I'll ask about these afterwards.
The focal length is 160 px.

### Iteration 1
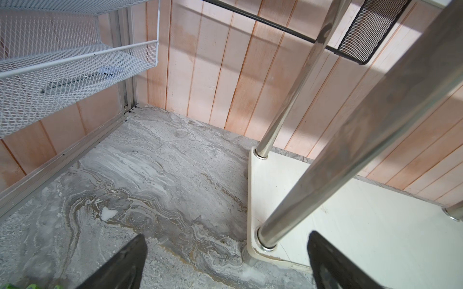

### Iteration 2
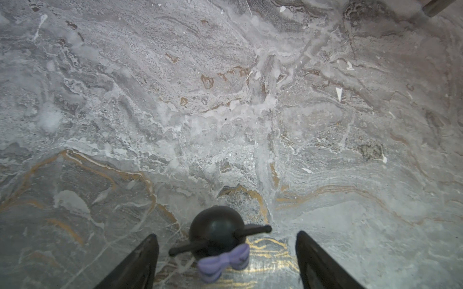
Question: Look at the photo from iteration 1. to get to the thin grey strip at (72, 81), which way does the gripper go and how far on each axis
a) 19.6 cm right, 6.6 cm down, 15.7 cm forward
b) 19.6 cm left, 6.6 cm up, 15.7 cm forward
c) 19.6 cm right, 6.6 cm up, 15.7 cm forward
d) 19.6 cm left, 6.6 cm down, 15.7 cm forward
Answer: b)

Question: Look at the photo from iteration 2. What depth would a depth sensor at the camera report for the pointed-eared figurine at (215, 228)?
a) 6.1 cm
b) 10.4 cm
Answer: b)

